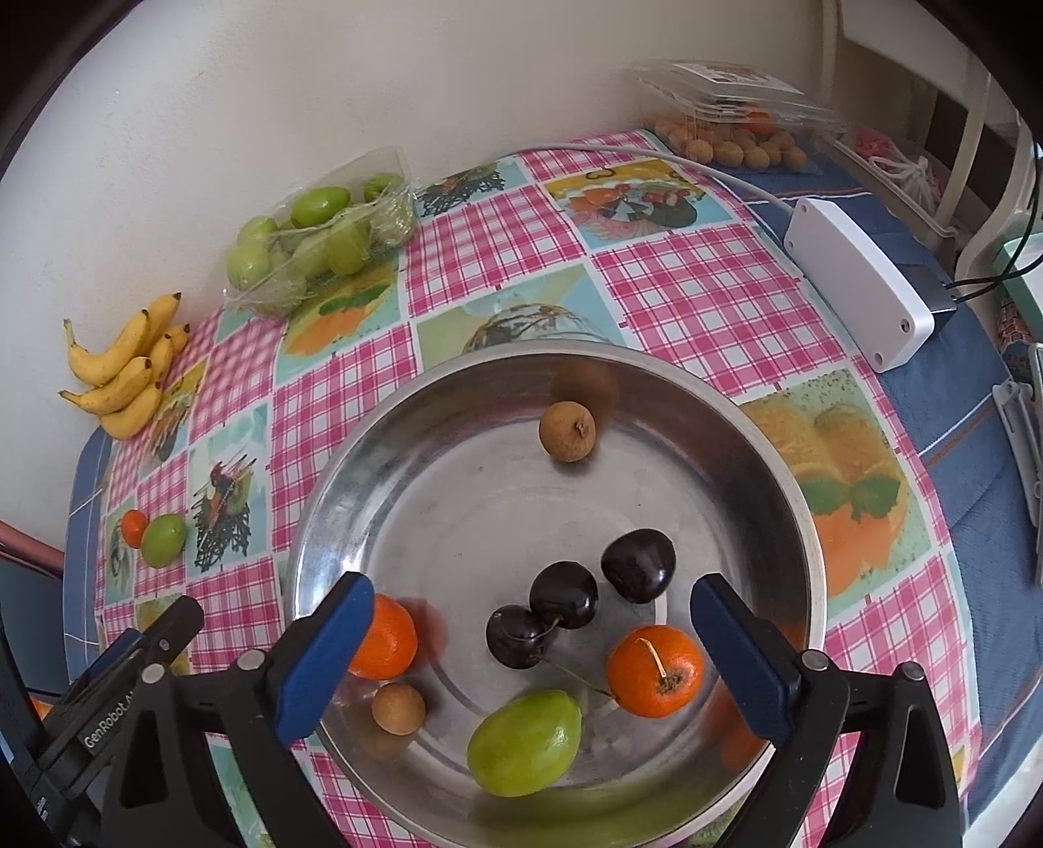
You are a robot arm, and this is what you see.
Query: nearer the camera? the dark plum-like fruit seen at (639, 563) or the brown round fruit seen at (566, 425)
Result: the dark plum-like fruit
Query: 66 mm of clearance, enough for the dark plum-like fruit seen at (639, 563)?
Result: yes
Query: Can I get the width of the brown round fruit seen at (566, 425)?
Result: about 26 mm
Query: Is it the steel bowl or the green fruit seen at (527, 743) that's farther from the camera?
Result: the steel bowl
